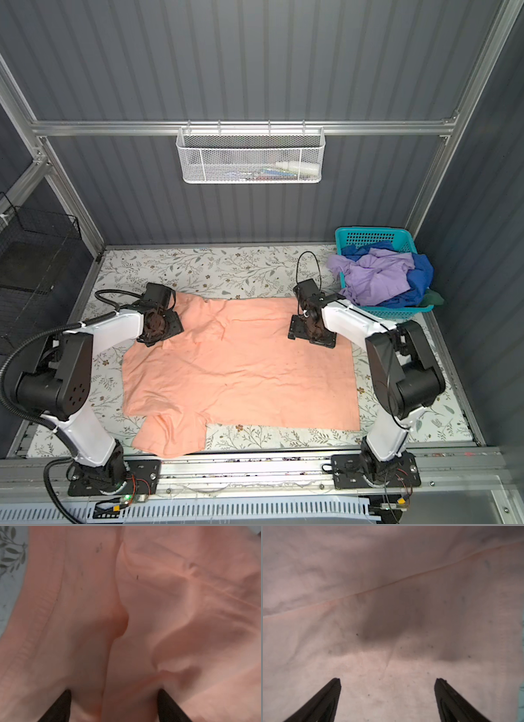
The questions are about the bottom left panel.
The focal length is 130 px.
Q1. Can you tell if the surface at column 98, row 542 is more than 18 centimetres away from the camera? Reply YES or NO.
A1. NO

Q2. Please report the distance between the lens and the cloth seen at column 120, row 621.
A2. Approximately 9.9 centimetres

Q3. Less than 6 centimetres from the camera: is that where the surface at column 2, row 583 is? Reply YES or NO.
A3. NO

Q4. Which is at a greater distance from the camera, the surface at column 60, row 531 or the surface at column 258, row 679?
A4. The surface at column 258, row 679

Q5. I'd like the distance from the camera to the surface at column 202, row 674.
A5. Approximately 9.9 centimetres

Q6. Find the depth of the surface at column 207, row 661.
A6. Approximately 9.8 centimetres

Q7. depth from camera for the surface at column 103, row 649
A7. Approximately 9.7 centimetres

